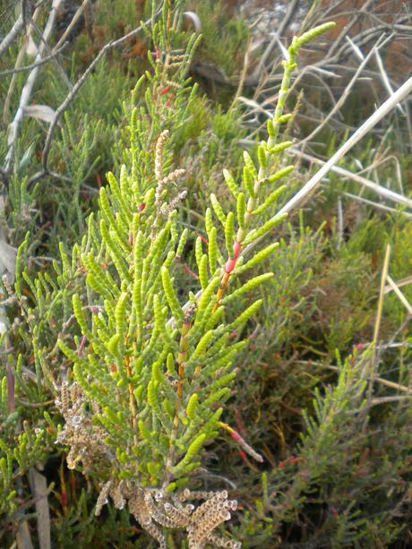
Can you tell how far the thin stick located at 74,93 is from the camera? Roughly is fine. 61 centimetres.
